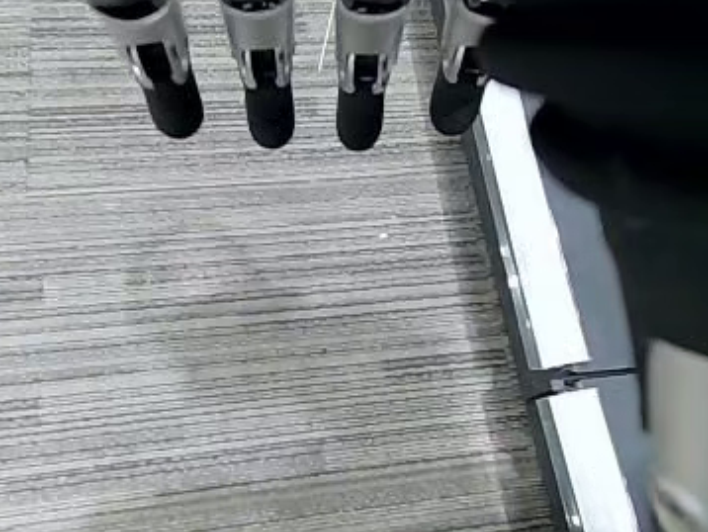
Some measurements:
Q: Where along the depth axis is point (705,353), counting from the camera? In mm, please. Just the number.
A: 62
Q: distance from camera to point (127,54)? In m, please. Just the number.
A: 0.149
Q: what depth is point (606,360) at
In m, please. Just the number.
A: 0.470
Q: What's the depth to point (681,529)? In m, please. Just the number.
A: 0.104
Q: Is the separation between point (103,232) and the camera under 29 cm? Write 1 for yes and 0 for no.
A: 0
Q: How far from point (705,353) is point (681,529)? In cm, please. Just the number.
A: 5.8
